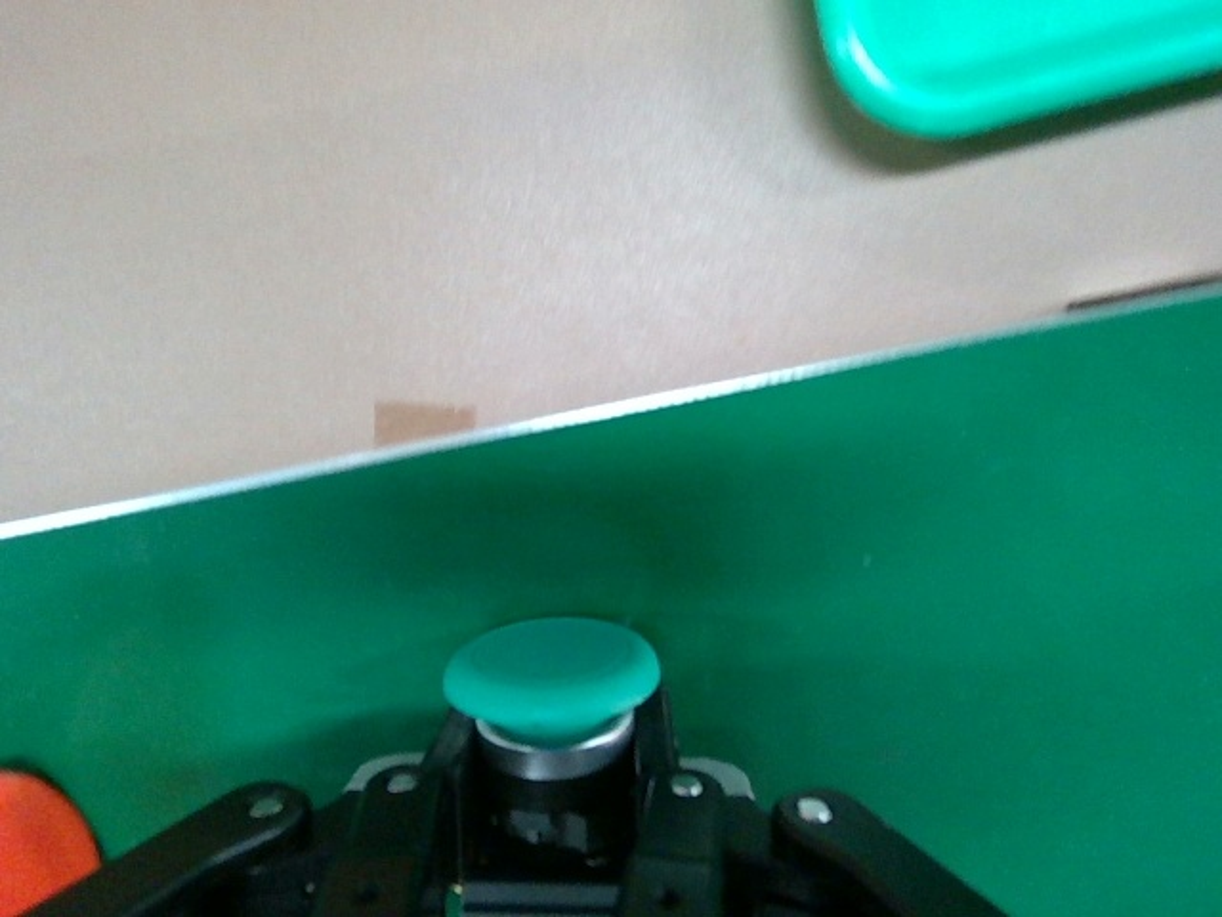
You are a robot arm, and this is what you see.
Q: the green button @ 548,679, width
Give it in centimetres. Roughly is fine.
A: 4 cm
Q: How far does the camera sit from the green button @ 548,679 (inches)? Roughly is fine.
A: 5 in
